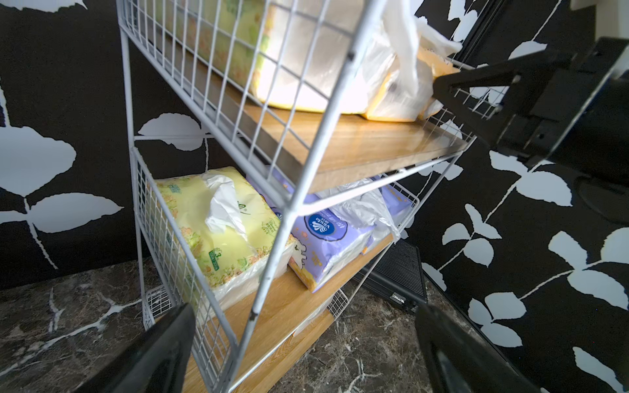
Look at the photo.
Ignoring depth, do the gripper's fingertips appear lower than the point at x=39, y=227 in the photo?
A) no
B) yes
B
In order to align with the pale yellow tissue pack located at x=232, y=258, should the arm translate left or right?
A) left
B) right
A
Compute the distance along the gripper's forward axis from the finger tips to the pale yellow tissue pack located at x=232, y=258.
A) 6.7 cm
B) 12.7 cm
A
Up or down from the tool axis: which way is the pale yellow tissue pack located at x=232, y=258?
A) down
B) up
A
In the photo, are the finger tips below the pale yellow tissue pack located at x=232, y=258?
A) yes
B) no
A
